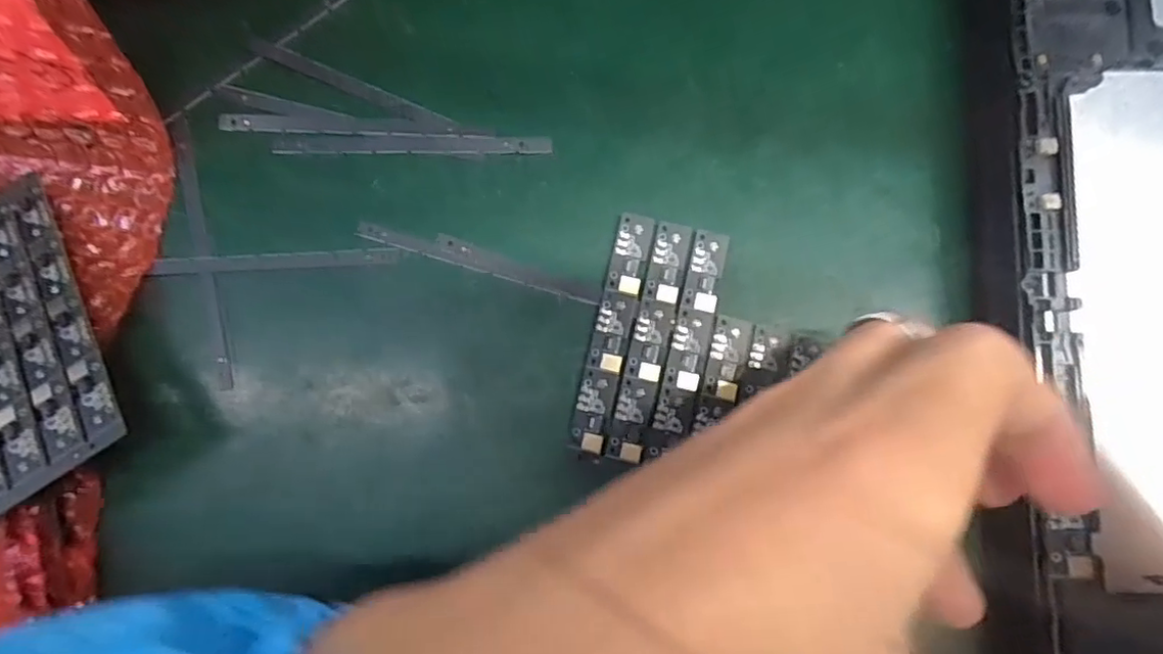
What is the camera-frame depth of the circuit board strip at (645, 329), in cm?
19.5
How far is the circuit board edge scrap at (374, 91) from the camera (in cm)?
21.5
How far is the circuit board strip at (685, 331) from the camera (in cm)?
19.5
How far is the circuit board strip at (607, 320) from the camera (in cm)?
19.6
